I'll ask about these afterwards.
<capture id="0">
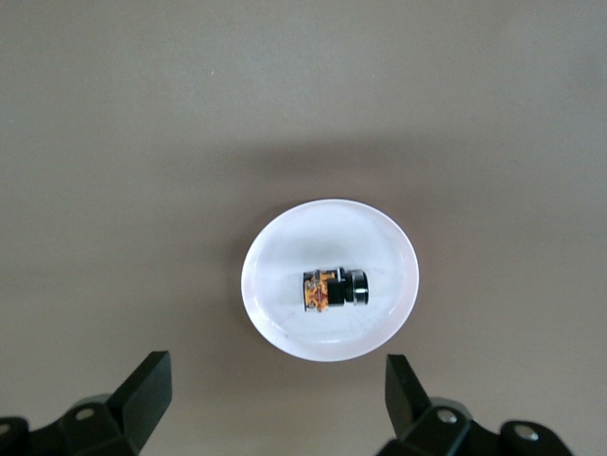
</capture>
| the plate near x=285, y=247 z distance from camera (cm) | 38.5 |
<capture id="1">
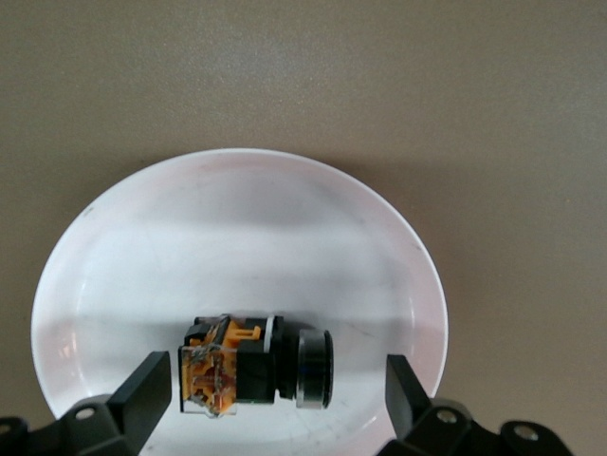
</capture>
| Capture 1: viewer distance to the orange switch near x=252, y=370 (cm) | 15.6 |
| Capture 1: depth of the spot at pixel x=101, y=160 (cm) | 15.8 |
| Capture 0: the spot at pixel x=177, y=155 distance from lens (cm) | 35.3 |
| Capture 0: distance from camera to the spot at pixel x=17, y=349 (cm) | 41.0 |
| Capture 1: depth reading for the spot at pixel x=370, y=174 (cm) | 16.9 |
